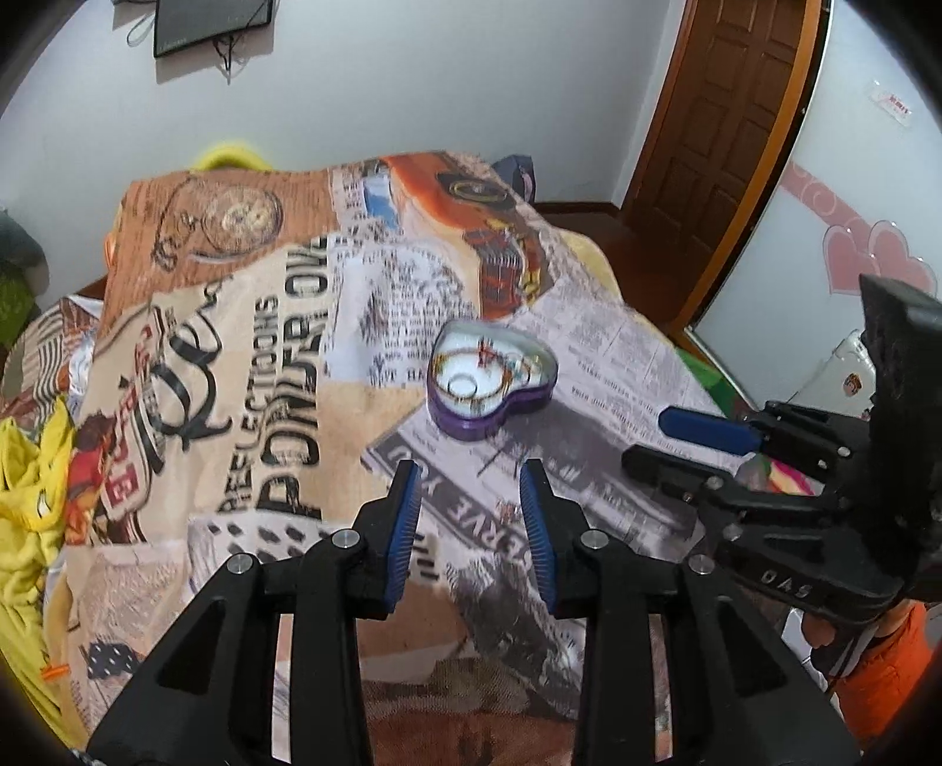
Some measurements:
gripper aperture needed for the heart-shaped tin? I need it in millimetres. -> 91
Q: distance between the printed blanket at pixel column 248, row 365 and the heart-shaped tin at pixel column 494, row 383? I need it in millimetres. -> 198
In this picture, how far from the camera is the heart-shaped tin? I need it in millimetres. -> 264
